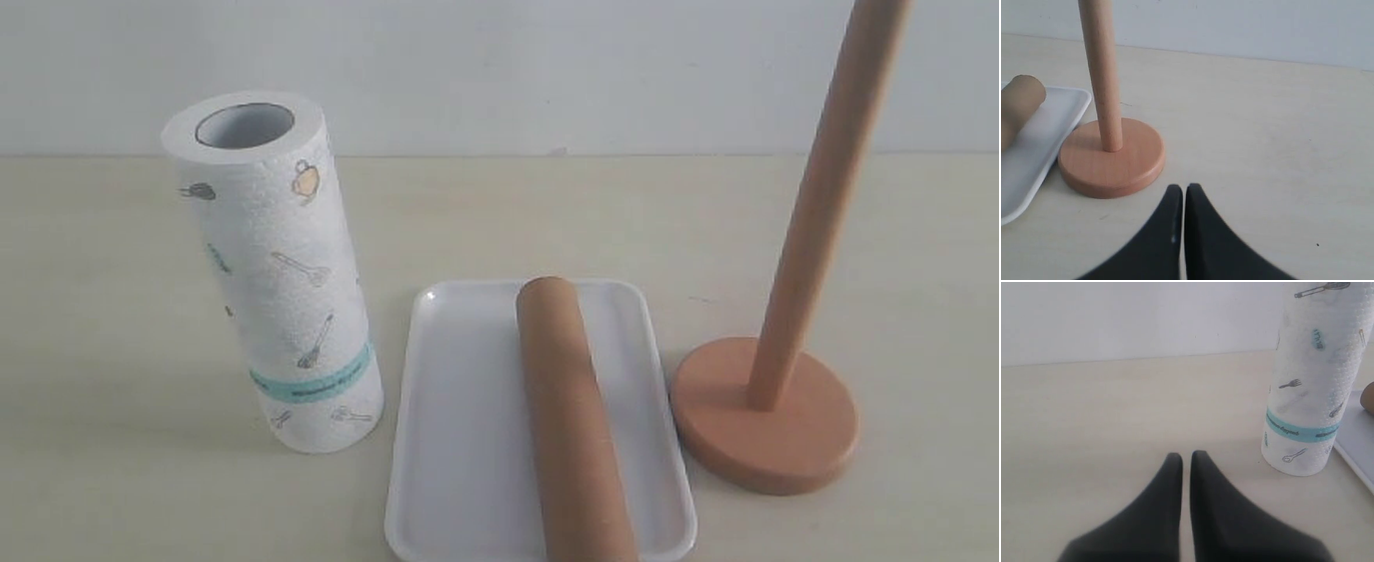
[INFO] closer: the roll at pixel [1310, 380] or the spot at [1016, 456]: roll at pixel [1310, 380]
[INFO] the spot at [1313, 304] camera distance (mm): 246
[INFO] estimated depth of the spot at [1211, 306] (mm): 635
[INFO] closer: the spot at [1170, 483] or the spot at [1285, 342]: spot at [1170, 483]
[INFO] viewer distance to the spot at [1343, 450] (mm): 386
[INFO] depth reading for the spot at [1317, 362] (mm): 270
